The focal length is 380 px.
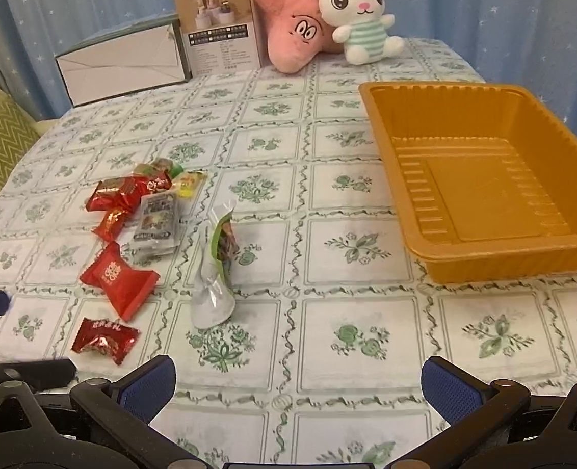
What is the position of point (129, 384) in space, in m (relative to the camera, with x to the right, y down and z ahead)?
(-0.044, 0.040, 0.092)

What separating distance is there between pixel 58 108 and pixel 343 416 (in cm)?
154.8

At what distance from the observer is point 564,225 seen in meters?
0.301

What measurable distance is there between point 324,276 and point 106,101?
2.059ft

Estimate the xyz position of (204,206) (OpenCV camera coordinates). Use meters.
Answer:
(-0.086, -0.030, 0.385)

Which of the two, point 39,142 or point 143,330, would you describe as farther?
point 39,142

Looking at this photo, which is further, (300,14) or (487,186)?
(300,14)

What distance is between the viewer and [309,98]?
52.9 cm

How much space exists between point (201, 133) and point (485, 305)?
1.333 feet

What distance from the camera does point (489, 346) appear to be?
0.764ft

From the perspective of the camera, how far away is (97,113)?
0.635 meters

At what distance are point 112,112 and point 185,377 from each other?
55.3 centimetres

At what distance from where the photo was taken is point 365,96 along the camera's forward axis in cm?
38.6

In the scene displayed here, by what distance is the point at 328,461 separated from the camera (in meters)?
0.196

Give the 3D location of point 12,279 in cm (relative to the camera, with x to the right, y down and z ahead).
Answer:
(-31.3, 4.3, 34.9)

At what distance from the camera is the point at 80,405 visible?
2.79 inches

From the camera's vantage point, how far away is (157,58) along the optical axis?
631 millimetres

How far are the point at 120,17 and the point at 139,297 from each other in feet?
3.362

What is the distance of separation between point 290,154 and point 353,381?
277 millimetres

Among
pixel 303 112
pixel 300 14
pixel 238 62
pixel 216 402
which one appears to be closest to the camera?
pixel 216 402

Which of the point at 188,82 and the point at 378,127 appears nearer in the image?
the point at 378,127

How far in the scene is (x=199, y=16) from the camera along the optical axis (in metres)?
0.596

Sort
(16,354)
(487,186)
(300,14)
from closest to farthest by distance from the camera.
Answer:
(16,354) < (487,186) < (300,14)
